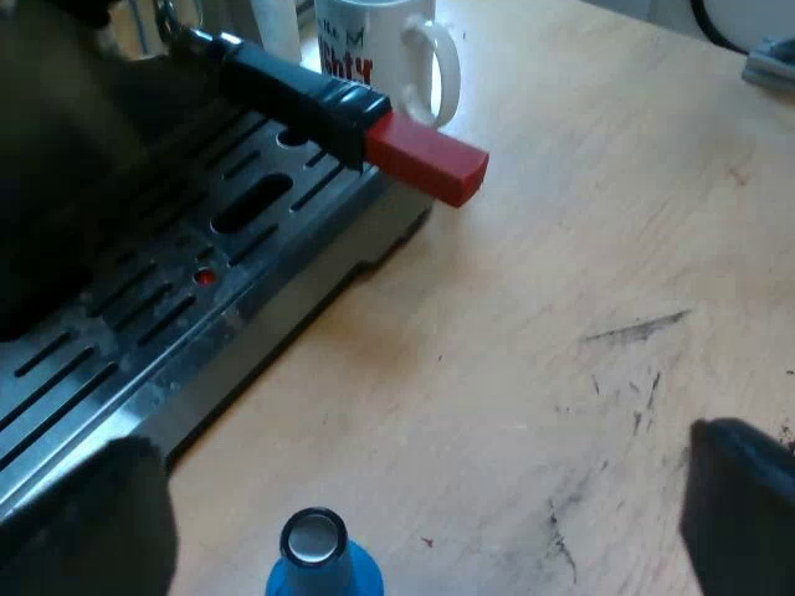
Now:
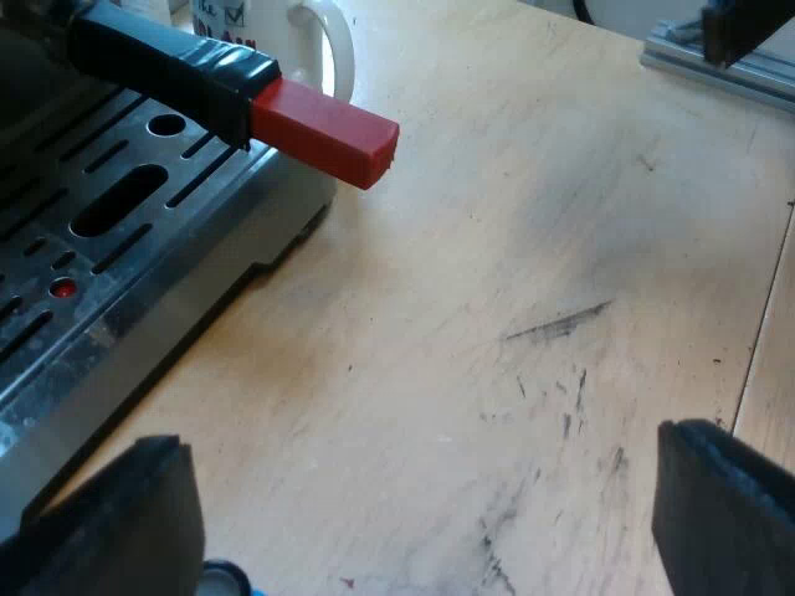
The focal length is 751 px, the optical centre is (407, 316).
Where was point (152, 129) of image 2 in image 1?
[280, 141]
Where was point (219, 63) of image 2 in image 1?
[341, 100]
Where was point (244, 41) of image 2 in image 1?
[362, 64]
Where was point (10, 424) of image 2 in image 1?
[160, 386]
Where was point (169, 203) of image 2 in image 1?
[293, 207]
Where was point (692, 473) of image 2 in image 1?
on the gripper
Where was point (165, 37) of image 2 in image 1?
[299, 78]
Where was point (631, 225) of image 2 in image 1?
[717, 237]
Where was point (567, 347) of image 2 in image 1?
[643, 350]
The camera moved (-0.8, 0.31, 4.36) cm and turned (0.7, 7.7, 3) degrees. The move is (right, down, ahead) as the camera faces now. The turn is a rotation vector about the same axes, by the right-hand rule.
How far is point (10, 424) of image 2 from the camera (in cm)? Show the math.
Match in image 1: (160, 386)
Lens distortion: small
Corrected for the turn = (160, 386) rotated by (-0.7, -7.7, -3) degrees = (46, 416)
Shift in x = 46 − 10 = 36 px
Pixels from centre = 46 − 407 = -361 px
Depth = (focal length × move right − pixels from centre × move ahead) ÷ shift = (751 × (-0.8) − (-361) × 4.36) ÷ 36 = (-600.8 − (-1573.96)) ÷ 36 = 973.16 ÷ 36 = 27.0 cm
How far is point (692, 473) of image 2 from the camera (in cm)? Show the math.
Match in image 1: it moves with the camera, so can't triangulate
Estimated depth ≈ 10.5 cm
